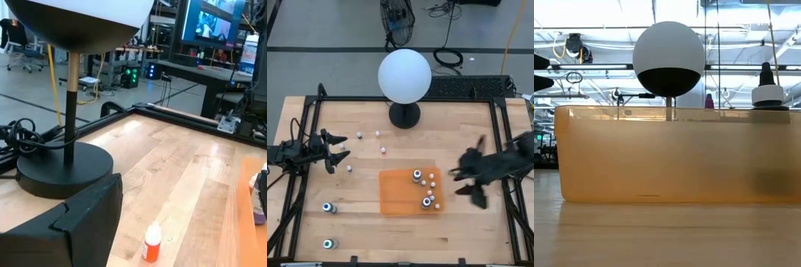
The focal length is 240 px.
How far off is the red bottle @ 152,241 from whoever took this picture? [m] -> 0.273m.
How much should the hand move up or down, in its own frame, to line up with the red bottle @ 152,241? [m] -> Down by 0.151m.
left or right of the gripper, the red bottle @ 152,241? -> Left.
